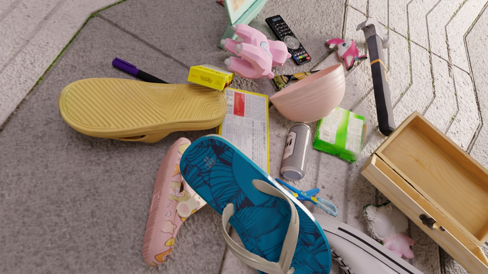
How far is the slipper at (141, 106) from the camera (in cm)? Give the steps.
Edge pixels: (57, 103), (225, 114)
True size parallel to the image plane ~ 28.0 cm
Size in the image = sqrt((225 - 57)**2 + (114 - 103)**2) = 168 px
Focal length ~ 350 px
Distance = focal length * true size / size in the image = 350 * 28.0 / 168 = 58.3 cm
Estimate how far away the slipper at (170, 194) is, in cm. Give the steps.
Edge pixels: (184, 137), (158, 265)
True size parallel to the image plane ~ 19.5 cm
Size in the image = sqrt((184 - 158)**2 + (265 - 137)**2) = 131 px
Distance = focal length * true size / size in the image = 350 * 19.5 / 131 = 52.1 cm
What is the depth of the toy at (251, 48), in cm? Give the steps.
Edge pixels: (225, 38), (281, 65)
True size parallel to the image plane ~ 12.8 cm
Size in the image = sqrt((281 - 225)**2 + (65 - 38)**2) = 62 px
Distance = focal length * true size / size in the image = 350 * 12.8 / 62 = 72.3 cm
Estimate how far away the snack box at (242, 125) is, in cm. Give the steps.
Edge pixels: (263, 94), (265, 171)
True size parallel to the image plane ~ 14.0 cm
Size in the image = sqrt((265 - 263)**2 + (171 - 94)**2) = 77 px
Distance = focal length * true size / size in the image = 350 * 14.0 / 77 = 63.6 cm
